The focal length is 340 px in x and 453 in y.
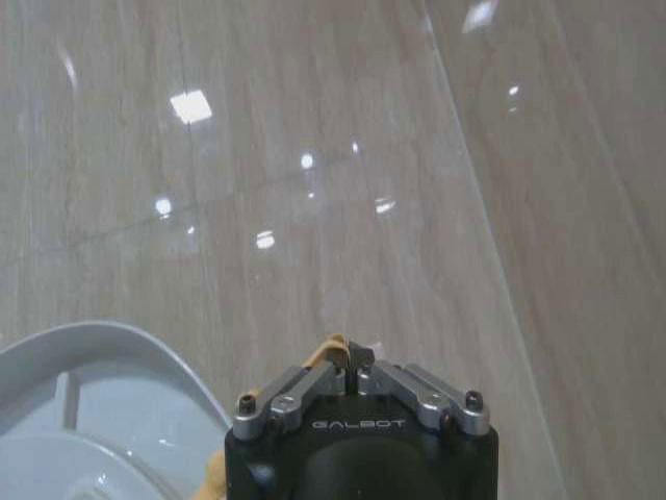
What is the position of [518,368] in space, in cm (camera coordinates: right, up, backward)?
(36.1, -17.1, -65.8)

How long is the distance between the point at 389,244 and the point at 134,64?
2.340 ft

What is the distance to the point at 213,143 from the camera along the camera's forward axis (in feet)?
2.538

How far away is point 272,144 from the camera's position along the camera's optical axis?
76.5 cm

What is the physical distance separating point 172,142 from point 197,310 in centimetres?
31.0

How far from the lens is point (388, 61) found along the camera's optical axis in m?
0.796

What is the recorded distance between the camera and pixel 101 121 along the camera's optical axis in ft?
2.652

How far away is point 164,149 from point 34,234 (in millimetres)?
332

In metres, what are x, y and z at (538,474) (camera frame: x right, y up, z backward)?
(0.381, -0.314, -0.624)

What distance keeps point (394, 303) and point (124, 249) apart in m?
0.601

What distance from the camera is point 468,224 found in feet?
2.349

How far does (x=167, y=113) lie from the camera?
0.798m

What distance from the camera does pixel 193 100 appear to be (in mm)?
802

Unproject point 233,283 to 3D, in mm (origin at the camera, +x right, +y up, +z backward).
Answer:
(-217, -49, -707)

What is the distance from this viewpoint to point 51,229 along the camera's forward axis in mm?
764

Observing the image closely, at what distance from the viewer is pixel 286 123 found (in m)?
0.775

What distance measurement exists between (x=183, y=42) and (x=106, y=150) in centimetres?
27.2

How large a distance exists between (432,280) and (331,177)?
27.5cm
